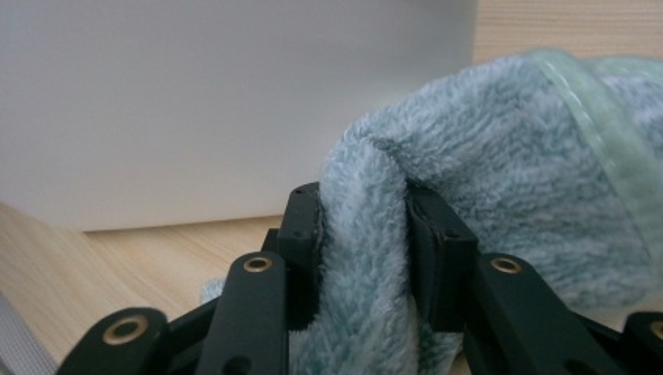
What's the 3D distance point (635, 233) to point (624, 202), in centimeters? approx. 0.8 cm
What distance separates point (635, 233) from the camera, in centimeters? approx. 7.8 cm
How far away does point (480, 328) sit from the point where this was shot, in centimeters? approx. 6.2 cm
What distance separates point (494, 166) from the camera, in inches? approx. 3.3 in
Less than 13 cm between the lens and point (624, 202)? yes
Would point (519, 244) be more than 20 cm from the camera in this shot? no
